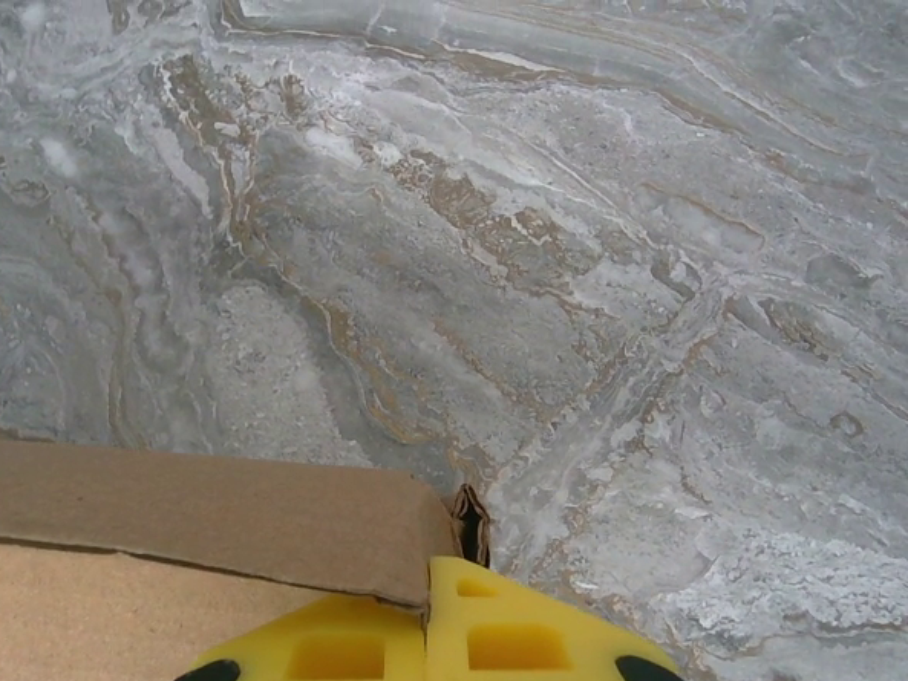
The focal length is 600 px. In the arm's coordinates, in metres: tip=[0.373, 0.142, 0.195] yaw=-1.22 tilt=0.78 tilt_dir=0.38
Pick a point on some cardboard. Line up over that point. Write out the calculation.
Cardboard: pixel (39, 638)
Where the gripper would land: (438, 584)
Gap right in the picture ≈ -0.075 m
Gap up in the picture ≈ -0.008 m
Picture right, in the arm's axes = (cos(yaw), sin(yaw)) = (cos(-1.22), sin(-1.22)) = (0.344, -0.939)
Picture up, in the arm's axes = (-sin(yaw), cos(yaw)) = (0.939, 0.344)
Move = gap right · picture right + gap up · picture up = -0.075 · (0.344, -0.939) + (-0.008) · (0.939, 0.344) = (-0.033, 0.068) m
Goal = tip + move = (0.373, 0.142) + (-0.033, 0.068) = (0.340, 0.210) m
Distance to move = √((-0.033)² + 0.068²) = 0.076 m
Lined up already (within 0.02 m)? 0.076 ≥ 0.02, so no
